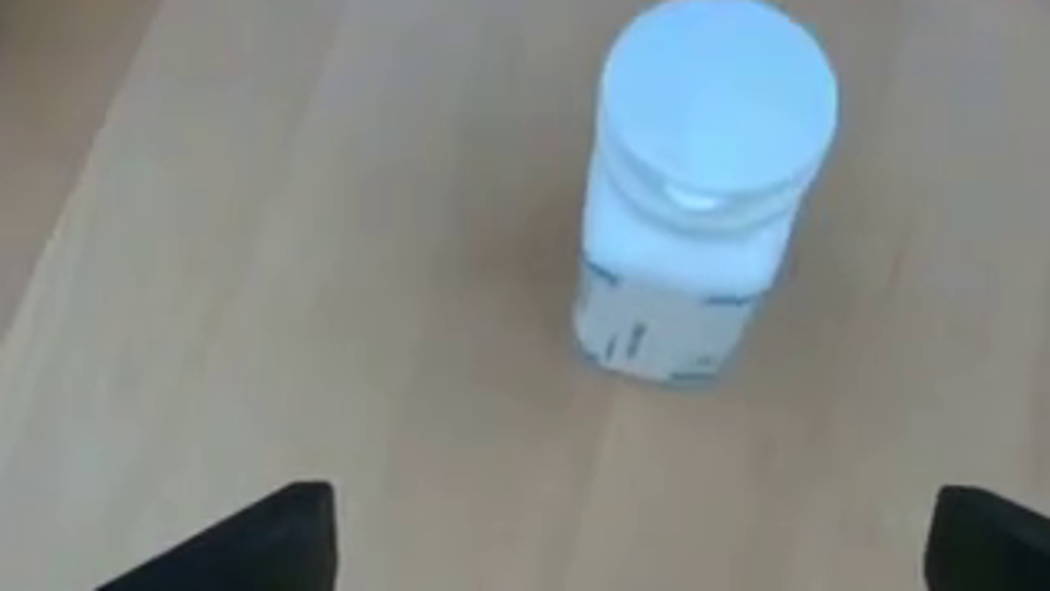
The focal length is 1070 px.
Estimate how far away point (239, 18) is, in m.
0.278
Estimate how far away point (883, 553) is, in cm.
23.5
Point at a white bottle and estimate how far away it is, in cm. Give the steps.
Position in the image: (718, 90)
Opposite edges: (593, 175), (799, 202)
Span in pixels = √((799 − 593)² + (202 − 175)²) = 208 px
Physical span ≈ 3.5 cm
Distance from the camera = focal length × physical span ÷ span in pixels = 1070 × 3.5 ÷ 208 = 18.0 cm
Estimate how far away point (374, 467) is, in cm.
24.0
